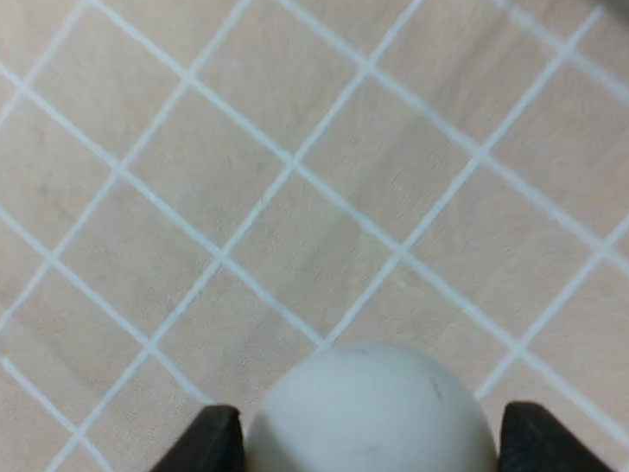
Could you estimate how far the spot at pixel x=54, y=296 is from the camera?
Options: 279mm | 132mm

279mm

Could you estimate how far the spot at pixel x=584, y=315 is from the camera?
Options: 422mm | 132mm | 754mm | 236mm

236mm

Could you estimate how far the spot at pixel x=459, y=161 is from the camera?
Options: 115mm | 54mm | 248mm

248mm

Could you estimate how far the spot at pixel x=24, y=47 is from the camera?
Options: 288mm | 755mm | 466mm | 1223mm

288mm

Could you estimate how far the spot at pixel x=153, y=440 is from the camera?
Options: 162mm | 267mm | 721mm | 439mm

267mm

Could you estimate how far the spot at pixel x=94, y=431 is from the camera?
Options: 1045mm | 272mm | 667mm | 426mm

272mm

